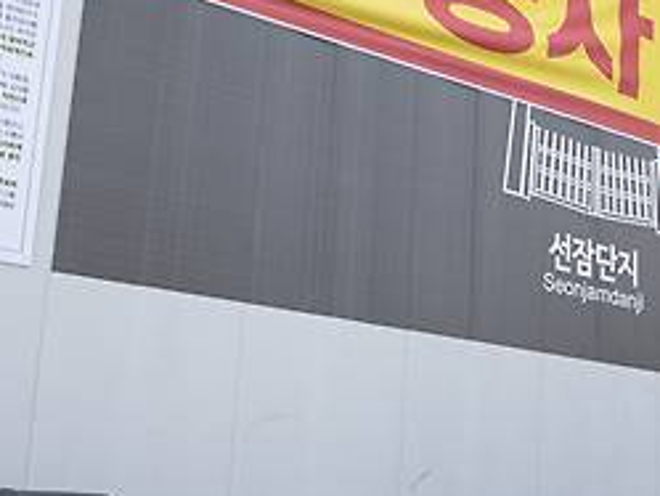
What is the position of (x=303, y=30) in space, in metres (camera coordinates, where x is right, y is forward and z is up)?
(-0.11, 4.66, 0.90)

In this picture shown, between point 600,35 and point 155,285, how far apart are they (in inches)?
106

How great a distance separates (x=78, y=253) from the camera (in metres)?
4.01

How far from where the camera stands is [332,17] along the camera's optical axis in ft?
15.5

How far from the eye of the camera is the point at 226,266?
427 centimetres

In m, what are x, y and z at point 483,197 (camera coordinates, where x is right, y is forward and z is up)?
(0.69, 4.93, 0.22)

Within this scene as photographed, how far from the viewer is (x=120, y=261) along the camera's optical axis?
4077 millimetres

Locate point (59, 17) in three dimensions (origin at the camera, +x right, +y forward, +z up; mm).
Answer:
(-988, 4165, 844)

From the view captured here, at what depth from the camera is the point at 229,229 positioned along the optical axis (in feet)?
14.1

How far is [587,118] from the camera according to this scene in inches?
209

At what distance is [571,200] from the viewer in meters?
5.19

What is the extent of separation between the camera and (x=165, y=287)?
4140 mm

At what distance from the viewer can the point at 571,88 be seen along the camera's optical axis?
5312 mm
